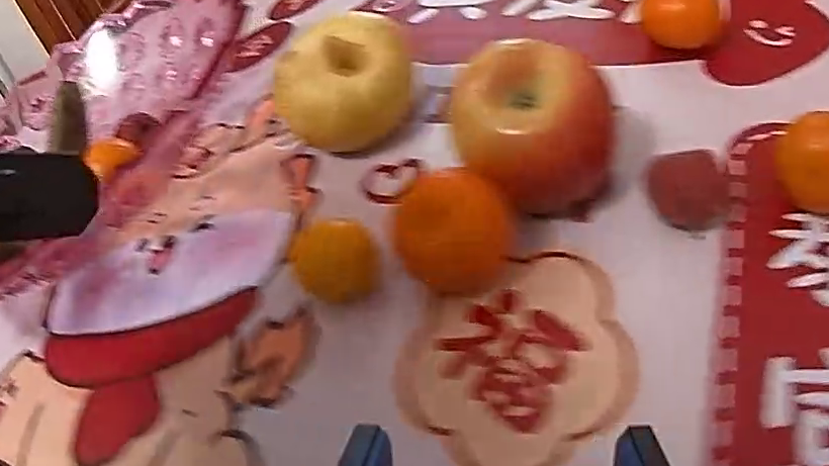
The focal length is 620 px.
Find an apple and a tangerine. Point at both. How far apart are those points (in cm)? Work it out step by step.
Apple: pixel (530, 106), depth ≈ 22.0 cm
Tangerine: pixel (451, 220), depth ≈ 21.1 cm
Difference in the image plane ≈ 5.1 cm
Depth difference = 22.0 - 21.1 = 0.9 cm
Distance = sqrt(difference in the image plane^2 + depth difference^2) = sqrt(5.1^2 + 0.9^2) = 5.2 cm
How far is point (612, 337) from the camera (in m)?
0.212
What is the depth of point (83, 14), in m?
1.045
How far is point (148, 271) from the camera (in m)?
0.282
